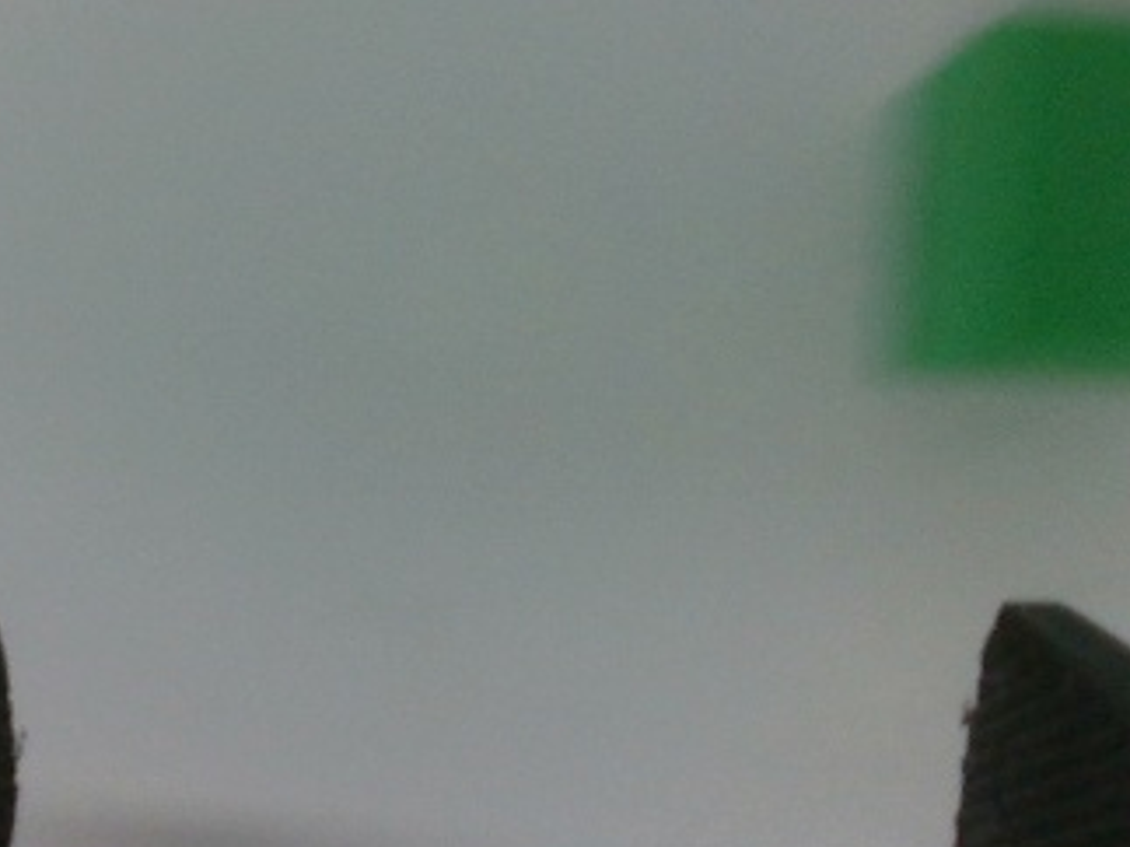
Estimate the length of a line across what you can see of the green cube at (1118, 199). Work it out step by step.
Real size ≈ 4.9 cm
Edge pixels: (1114, 370), (1123, 20)
Size in pixels = √((1123 - 1114)² + (370 - 20)²) = 350 px
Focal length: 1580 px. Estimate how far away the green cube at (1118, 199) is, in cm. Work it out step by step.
Depth = focal length × real size / size in pixels = 1580 × 4.9 / 350 = 22.1 cm
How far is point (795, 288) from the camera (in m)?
0.288
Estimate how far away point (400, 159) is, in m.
0.280
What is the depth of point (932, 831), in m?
0.275
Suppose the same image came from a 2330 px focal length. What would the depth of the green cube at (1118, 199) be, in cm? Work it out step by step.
Depth = focal length × real size / size in pixels = 2330 × 4.9 / 350 = 32.6 cm
